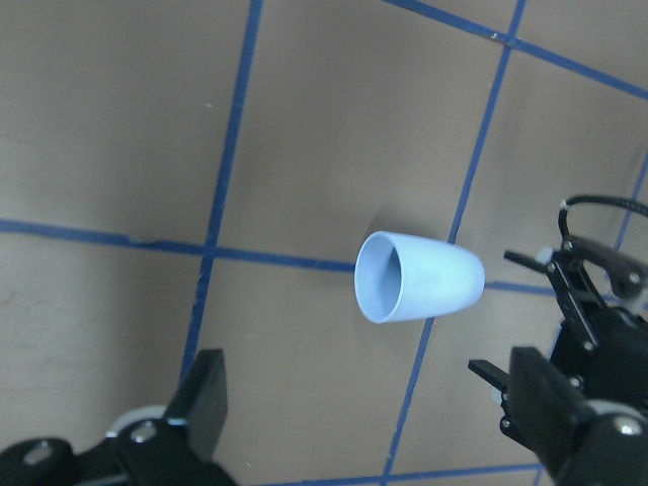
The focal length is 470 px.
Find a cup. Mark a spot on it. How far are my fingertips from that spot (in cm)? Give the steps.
Where the fingertips would meet: pixel (366, 356), depth ≈ 15.9 cm
Cup: pixel (410, 277), depth ≈ 39.2 cm
Forward = object depth - fingertip depth = 39.2 - 15.9 = 23.3 cm
Right of the fingertips ≈ 5.3 cm
Down from the fingertips ≈ -0.8 cm
Straight-line distance = √(forward² + right² + down²) = √(23.3² + 5.3² + (-0.8)²) = 23.9 cm
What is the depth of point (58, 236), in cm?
35.8
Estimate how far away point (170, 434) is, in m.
0.10
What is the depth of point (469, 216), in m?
0.49
